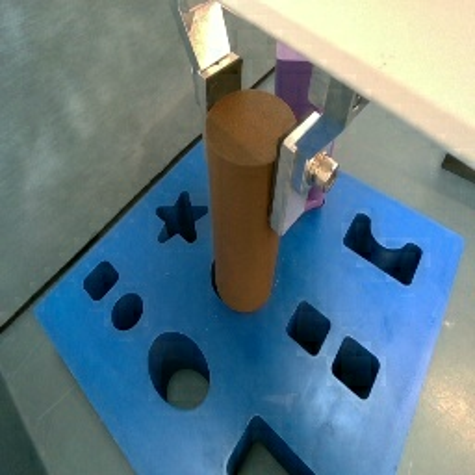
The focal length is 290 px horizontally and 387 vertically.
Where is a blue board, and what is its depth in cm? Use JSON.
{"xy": [329, 375], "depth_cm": 17.3}
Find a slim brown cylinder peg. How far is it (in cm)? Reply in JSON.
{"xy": [245, 130], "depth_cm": 12.5}
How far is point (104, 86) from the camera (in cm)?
31.2
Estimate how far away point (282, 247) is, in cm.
22.2
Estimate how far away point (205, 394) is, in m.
0.219
